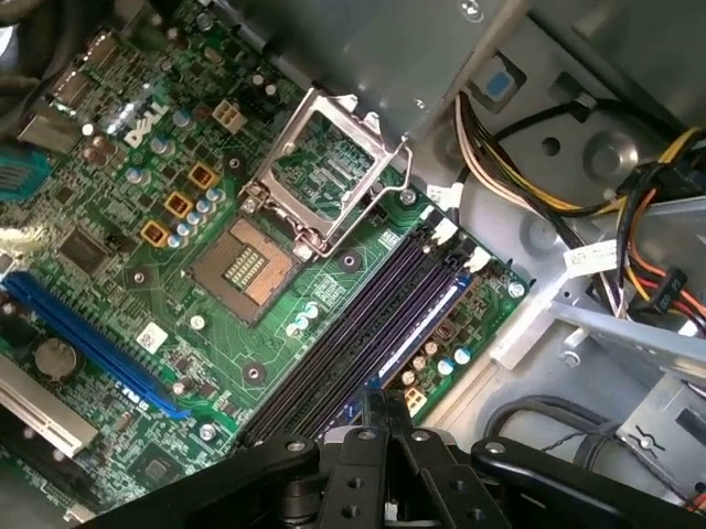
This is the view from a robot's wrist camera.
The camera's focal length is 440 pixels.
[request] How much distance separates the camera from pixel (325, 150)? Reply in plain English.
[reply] Looks like 0.215 m.
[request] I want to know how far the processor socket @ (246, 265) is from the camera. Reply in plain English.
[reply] Roughly 0.217 m from the viewpoint.
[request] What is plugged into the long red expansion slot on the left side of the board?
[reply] The slot is blue, and it's empty.
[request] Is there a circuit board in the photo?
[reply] Yes, a green one.
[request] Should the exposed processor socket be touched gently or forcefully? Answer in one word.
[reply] Gently
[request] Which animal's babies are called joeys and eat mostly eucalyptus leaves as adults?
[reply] The koala.
